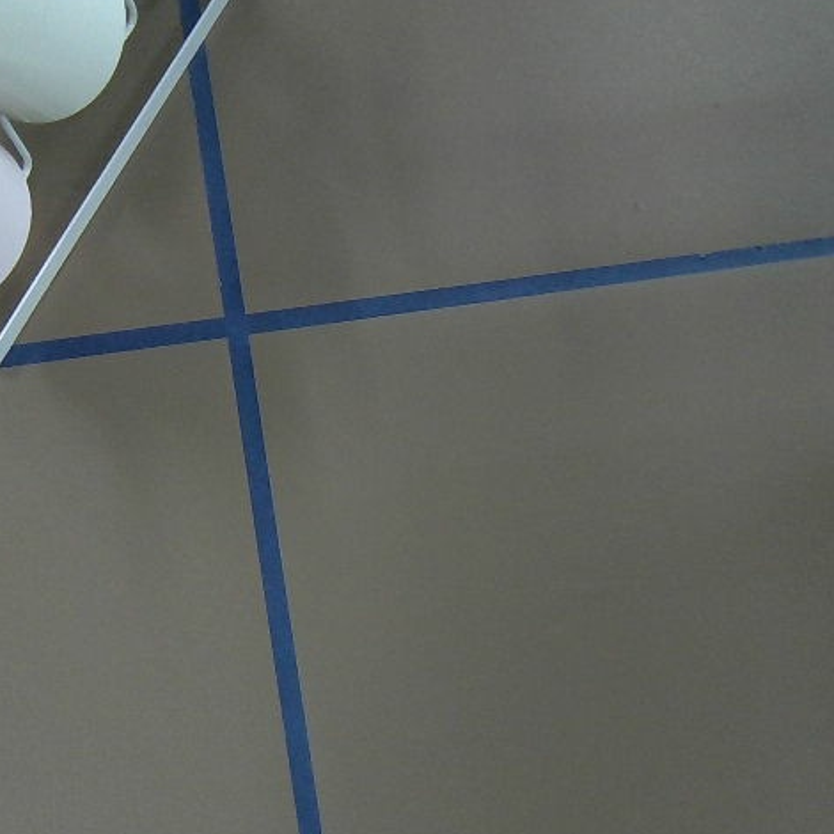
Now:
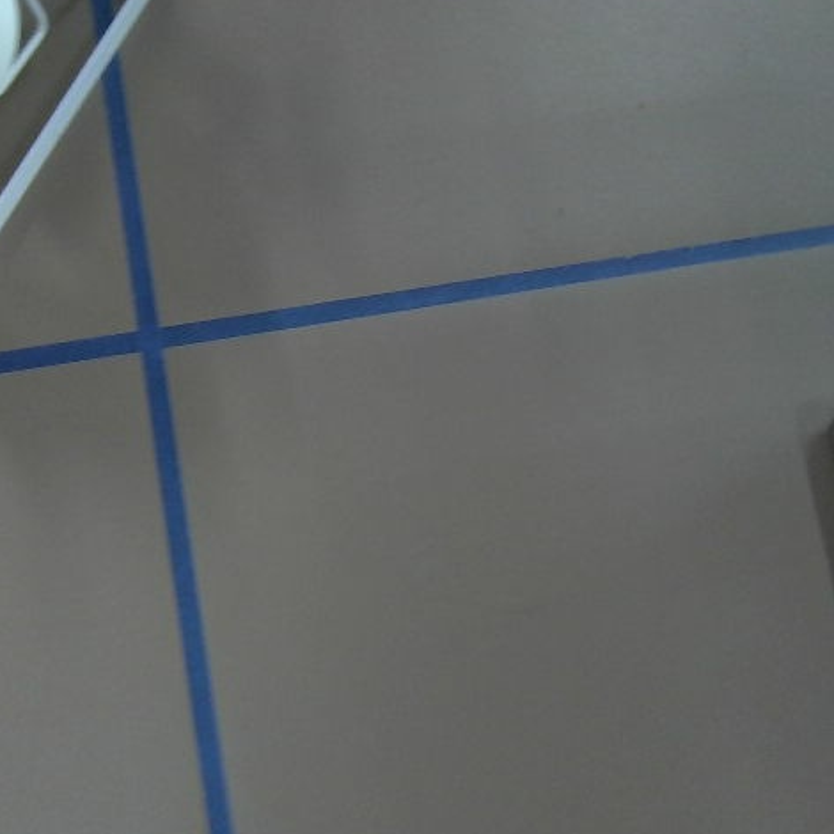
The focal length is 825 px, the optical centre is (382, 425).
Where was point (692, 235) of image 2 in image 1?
[766, 232]
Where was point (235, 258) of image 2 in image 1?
[318, 248]
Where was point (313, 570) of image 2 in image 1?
[389, 553]
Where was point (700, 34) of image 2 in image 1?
[777, 33]
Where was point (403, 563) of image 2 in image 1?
[476, 549]
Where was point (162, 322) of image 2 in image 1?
[247, 309]
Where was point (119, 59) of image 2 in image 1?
[205, 51]
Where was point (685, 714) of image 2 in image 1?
[749, 703]
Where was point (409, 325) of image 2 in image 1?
[485, 317]
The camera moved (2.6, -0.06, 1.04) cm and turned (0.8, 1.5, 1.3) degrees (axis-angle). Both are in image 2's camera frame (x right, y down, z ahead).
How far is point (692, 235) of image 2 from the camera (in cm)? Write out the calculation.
Same point in image 1: (766, 232)
Lens distortion: small
With the camera's turn undone = (766, 232) rotated by (-0.8, -1.5, -1.3) degrees = (735, 238)
Disparity in x = 735 - 692 = 43 px
Pixels from centre = 735 - 382 = 353 px
Depth = (focal length * move right - pixels from centre * move ahead) / disparity = (825 * 2.6 - 353 * 1.04) / 43 = (2145 - 367.12) / 43 = 1777.88 / 43 = 41.3 cm
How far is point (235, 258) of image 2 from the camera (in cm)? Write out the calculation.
Same point in image 1: (318, 248)
Lens distortion: small
With the camera's turn undone = (318, 248) rotated by (-0.8, -1.5, -1.3) degrees = (293, 261)
Disparity in x = 293 - 235 = 58 px
Pixels from centre = 293 - 382 = -89 px
Depth = (focal length * move right - pixels from centre * move ahead) / disparity = (825 * 2.6 - (-89) * 1.04) / 58 = (2145 - (-92.56)) / 58 = 2237.56 / 58 = 38.6 cm
